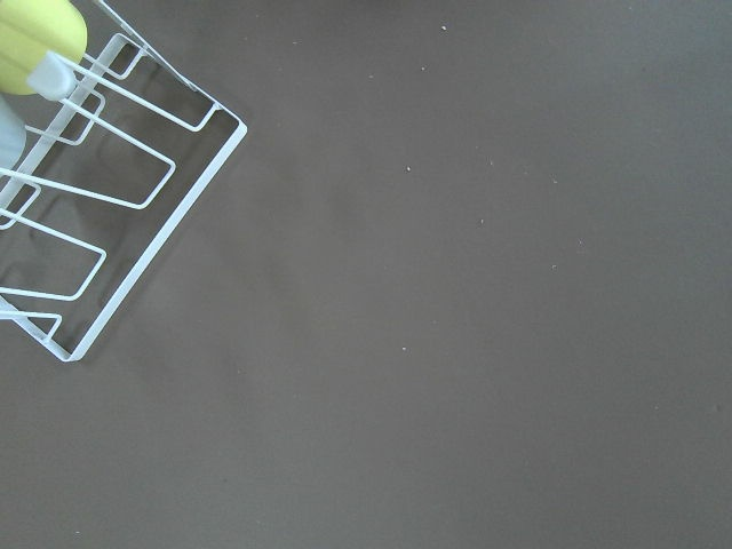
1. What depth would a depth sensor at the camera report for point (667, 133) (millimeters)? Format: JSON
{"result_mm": 374}
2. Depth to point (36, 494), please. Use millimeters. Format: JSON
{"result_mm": 406}
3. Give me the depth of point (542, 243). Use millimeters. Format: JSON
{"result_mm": 378}
